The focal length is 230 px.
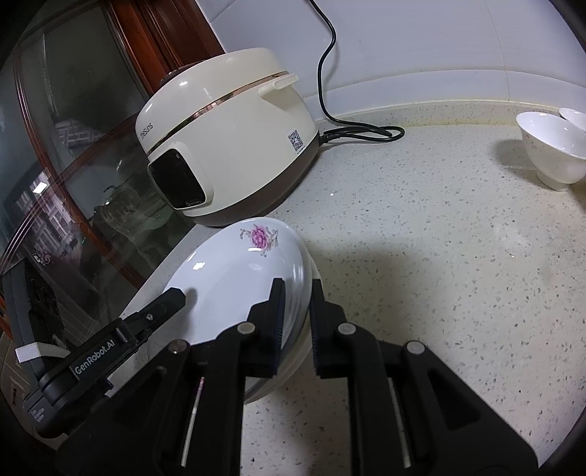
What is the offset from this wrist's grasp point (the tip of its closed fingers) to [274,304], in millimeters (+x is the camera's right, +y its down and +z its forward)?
(-9, -4, -35)

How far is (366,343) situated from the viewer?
0.221 feet

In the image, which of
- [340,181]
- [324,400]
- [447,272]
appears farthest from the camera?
[340,181]

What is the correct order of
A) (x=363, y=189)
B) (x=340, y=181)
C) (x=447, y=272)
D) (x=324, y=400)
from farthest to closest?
(x=340, y=181) → (x=363, y=189) → (x=447, y=272) → (x=324, y=400)

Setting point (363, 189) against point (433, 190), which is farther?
point (363, 189)

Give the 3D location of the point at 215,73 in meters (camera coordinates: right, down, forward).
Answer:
(-0.086, -0.174, 0.193)

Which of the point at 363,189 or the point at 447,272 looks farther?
the point at 363,189

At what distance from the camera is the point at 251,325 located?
7.8cm

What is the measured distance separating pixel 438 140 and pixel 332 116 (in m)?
0.218

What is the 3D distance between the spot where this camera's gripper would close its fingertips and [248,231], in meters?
0.065

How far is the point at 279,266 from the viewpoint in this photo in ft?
0.480

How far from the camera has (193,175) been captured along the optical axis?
0.229 meters

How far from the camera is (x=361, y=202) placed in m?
0.229

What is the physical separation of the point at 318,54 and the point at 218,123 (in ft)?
0.848

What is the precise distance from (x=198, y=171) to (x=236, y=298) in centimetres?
15.0

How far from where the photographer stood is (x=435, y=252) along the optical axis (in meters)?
0.144

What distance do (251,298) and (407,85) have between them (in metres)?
0.380

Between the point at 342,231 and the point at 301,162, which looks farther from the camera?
the point at 301,162

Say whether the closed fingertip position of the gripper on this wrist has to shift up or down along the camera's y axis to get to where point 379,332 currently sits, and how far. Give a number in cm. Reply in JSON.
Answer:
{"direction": "down", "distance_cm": 2.8}

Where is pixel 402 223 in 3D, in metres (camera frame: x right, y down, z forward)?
(0.097, -0.006, 0.182)

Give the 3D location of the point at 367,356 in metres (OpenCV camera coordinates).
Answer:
(0.024, 0.041, 0.061)

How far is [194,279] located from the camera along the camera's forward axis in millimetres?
179

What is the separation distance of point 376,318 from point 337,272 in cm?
5.3

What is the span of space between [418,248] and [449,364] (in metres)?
0.093

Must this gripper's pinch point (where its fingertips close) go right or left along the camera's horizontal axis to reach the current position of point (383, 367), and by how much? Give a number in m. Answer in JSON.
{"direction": "right", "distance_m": 0.027}

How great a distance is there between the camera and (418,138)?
0.915ft

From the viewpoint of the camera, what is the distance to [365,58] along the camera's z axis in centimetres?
27.8
